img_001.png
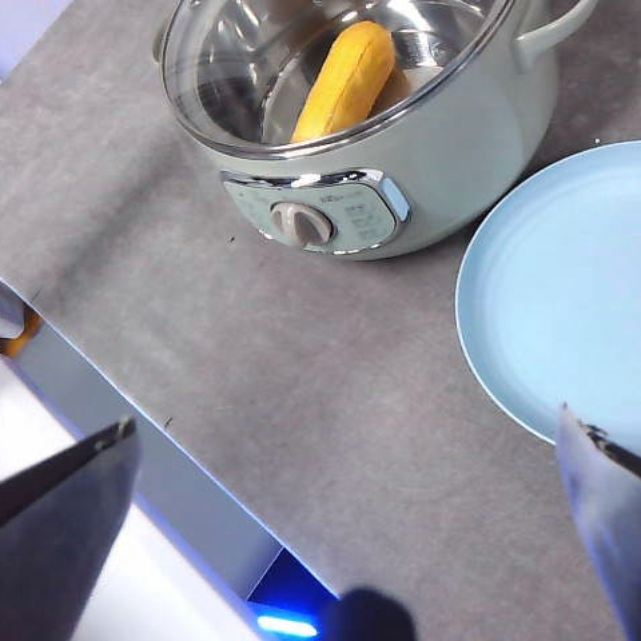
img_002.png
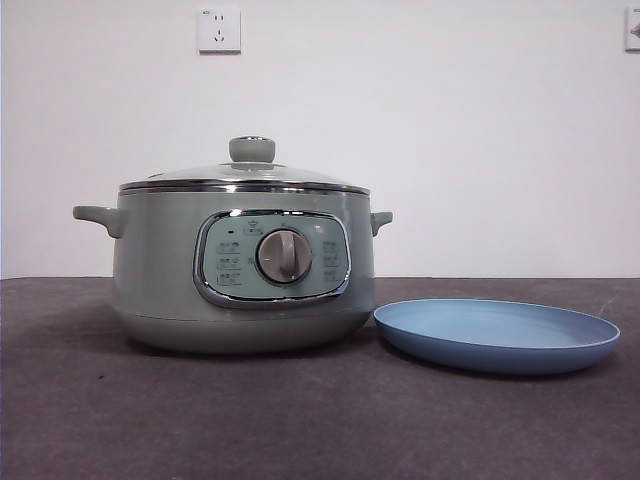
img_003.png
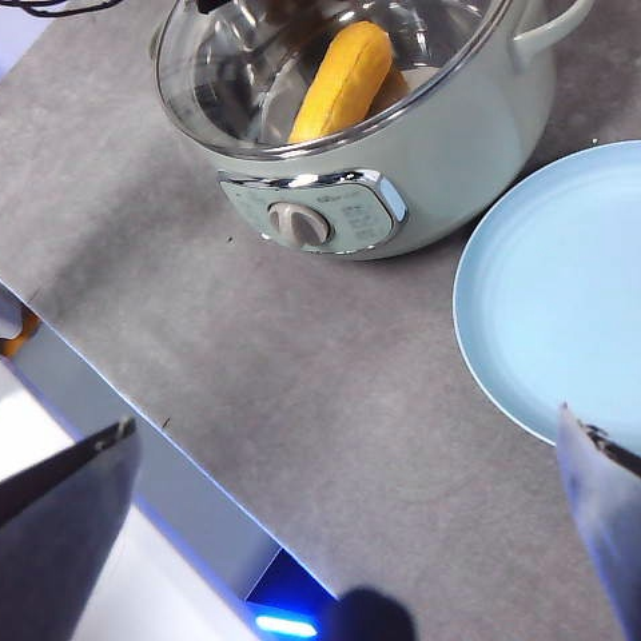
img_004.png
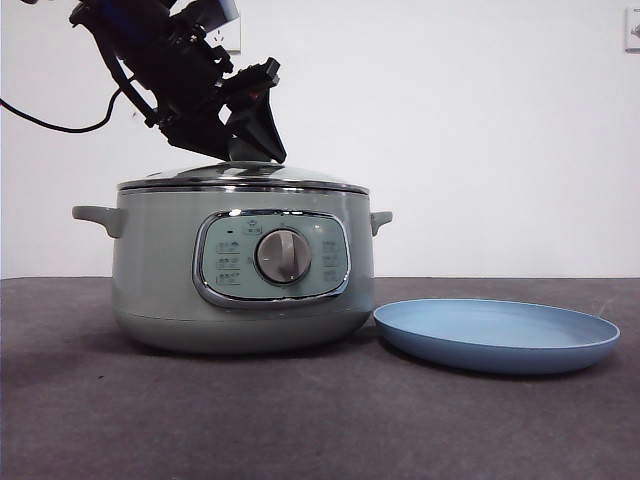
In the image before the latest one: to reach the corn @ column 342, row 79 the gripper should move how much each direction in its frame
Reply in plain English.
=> The displacement from the fingertips to the corn @ column 342, row 79 in the end-effector frame is 0.7 centimeters left, 7.6 centimeters up and 32.4 centimeters forward.
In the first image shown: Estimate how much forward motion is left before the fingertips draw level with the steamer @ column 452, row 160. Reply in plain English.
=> The forward distance from the fingertips along the tool axis to the steamer @ column 452, row 160 is 24.2 centimeters.
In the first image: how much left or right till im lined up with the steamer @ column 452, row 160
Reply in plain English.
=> The horizontal offset in the image from the tool tip to the steamer @ column 452, row 160 is 5.7 centimeters right.
